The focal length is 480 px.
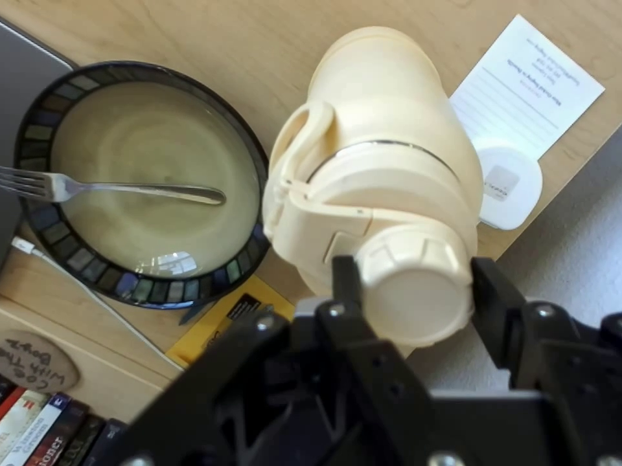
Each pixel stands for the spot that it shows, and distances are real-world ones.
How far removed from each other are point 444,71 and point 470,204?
22.5 cm

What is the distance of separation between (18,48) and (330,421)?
1.276 ft

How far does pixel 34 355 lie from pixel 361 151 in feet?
1.477

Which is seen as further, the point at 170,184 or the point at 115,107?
the point at 170,184

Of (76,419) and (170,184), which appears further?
(76,419)

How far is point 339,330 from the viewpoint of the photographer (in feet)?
0.380

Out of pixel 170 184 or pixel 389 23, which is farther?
pixel 170 184

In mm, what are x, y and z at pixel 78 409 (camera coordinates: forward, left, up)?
(509, 245, -186)

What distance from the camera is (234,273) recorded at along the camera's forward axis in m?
0.399

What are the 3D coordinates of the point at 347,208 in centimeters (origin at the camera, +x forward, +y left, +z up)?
(16.5, -1.3, 0.8)

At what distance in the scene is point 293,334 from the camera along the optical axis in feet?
0.403

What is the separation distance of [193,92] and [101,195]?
0.418 ft

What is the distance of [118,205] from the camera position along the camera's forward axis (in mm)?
416

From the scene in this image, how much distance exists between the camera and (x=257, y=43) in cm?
37.2

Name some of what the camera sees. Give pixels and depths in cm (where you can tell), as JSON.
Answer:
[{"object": "bowl", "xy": [148, 288], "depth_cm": 41.5}, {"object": "bottle", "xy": [381, 83]}]

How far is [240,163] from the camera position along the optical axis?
1.297 ft

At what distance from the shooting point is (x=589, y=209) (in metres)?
0.491

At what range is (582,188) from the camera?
1.690 feet
